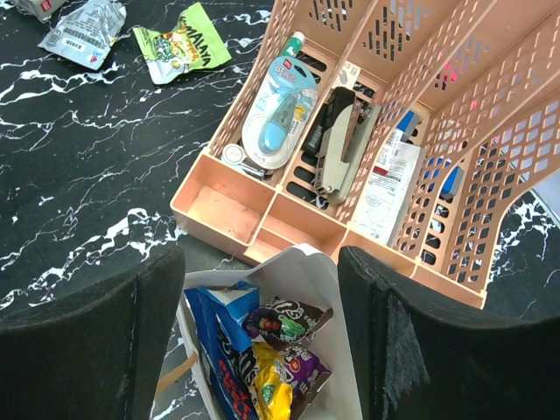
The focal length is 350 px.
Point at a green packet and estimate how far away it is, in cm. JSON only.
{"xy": [193, 47], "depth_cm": 44.0}
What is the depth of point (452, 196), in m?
0.464
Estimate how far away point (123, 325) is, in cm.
8.8
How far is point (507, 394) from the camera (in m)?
0.052
